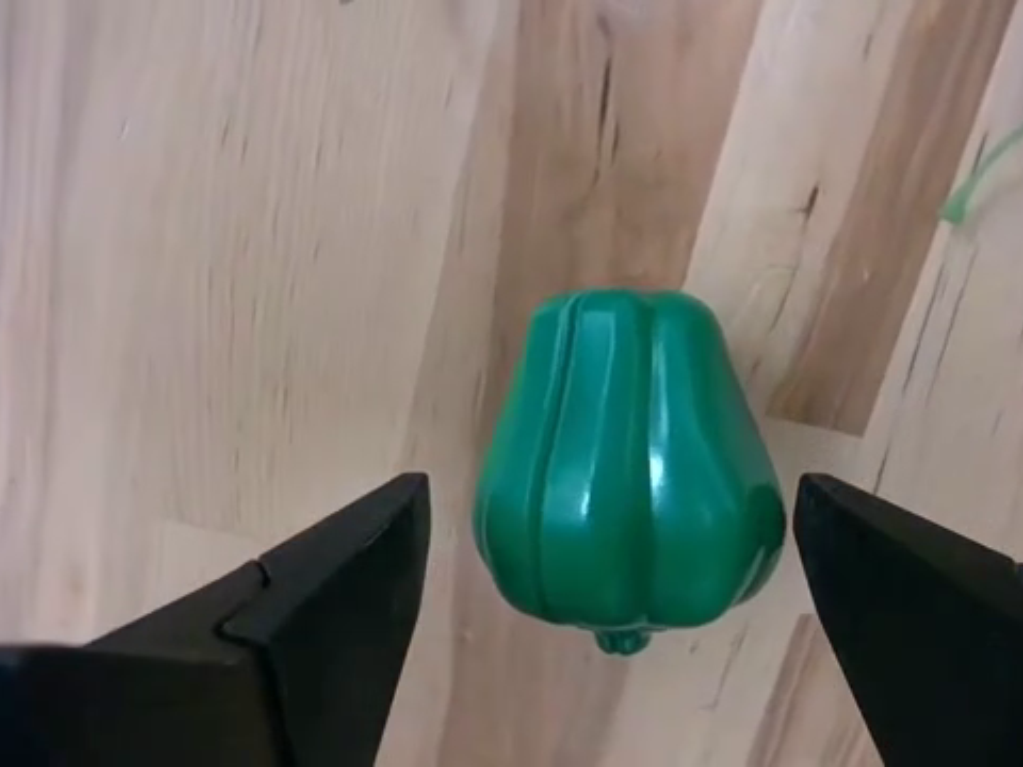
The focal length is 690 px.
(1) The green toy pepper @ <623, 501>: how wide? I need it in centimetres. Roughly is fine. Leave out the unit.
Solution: 4
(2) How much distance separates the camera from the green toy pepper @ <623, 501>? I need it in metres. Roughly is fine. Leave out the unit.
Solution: 0.09
